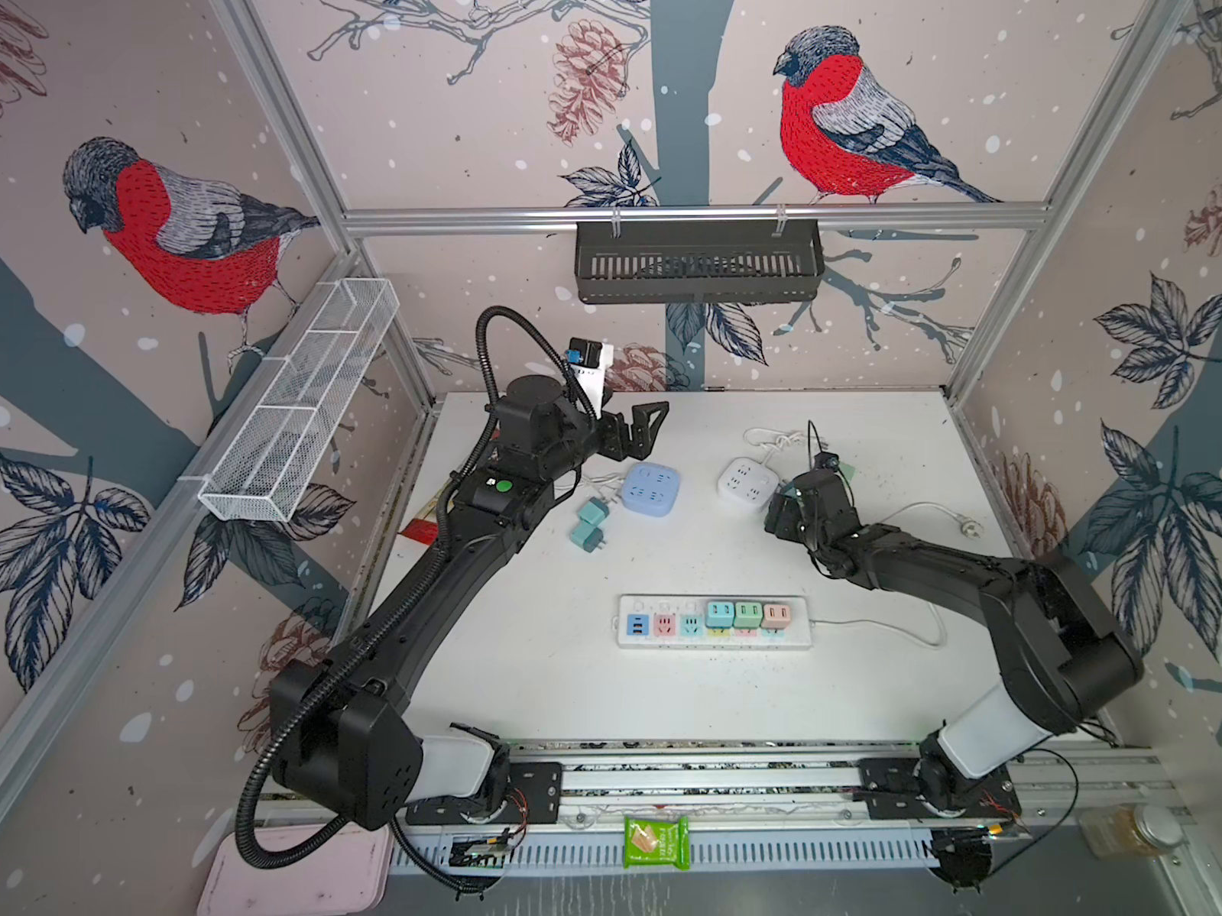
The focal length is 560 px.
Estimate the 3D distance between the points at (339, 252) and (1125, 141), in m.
1.256
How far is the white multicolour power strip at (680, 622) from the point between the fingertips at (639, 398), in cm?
36.9
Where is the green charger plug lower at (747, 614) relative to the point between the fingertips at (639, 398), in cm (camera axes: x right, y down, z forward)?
16.0, 31.8, 8.0
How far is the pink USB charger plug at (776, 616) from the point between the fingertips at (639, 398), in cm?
38.9
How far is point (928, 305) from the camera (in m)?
1.104
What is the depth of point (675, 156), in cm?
90.6
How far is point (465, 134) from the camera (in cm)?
87.1
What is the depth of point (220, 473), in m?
0.663
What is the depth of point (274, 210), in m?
0.825
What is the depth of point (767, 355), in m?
1.216
